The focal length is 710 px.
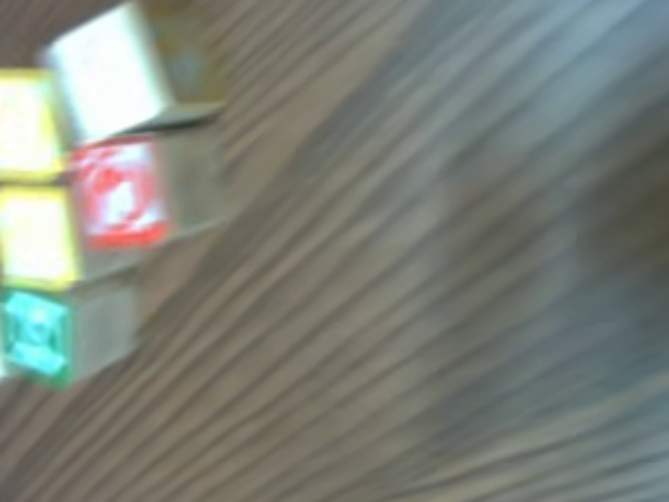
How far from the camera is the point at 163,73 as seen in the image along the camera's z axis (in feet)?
0.675

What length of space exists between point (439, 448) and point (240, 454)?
7.8 centimetres

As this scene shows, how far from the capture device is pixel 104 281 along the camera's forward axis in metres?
0.253

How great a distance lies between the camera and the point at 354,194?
215 millimetres

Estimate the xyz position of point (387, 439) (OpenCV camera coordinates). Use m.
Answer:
(0.018, 0.062, 0.230)

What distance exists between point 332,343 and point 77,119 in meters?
0.100

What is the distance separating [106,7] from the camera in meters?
0.240

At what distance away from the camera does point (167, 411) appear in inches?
10.67

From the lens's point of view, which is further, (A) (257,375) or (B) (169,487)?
(B) (169,487)

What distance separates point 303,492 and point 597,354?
0.387 ft

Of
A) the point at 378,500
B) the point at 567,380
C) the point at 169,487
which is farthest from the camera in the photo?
the point at 169,487

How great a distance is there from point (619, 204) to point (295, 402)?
0.125 meters

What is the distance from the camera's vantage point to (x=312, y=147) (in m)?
0.217

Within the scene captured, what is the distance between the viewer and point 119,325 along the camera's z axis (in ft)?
0.853

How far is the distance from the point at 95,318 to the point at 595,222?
0.543ft

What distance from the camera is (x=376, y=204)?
21.2cm

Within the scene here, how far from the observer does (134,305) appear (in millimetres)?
265

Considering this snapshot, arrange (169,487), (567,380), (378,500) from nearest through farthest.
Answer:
(567,380)
(378,500)
(169,487)

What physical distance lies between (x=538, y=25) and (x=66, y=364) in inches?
7.09

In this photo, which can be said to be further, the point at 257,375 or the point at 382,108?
the point at 257,375

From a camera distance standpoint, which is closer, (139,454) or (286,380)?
(286,380)

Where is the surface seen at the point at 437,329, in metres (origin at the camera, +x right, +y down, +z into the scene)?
(0.032, 0.024, 0.212)

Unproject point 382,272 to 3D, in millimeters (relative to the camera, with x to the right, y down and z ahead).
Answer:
(15, 7, 216)
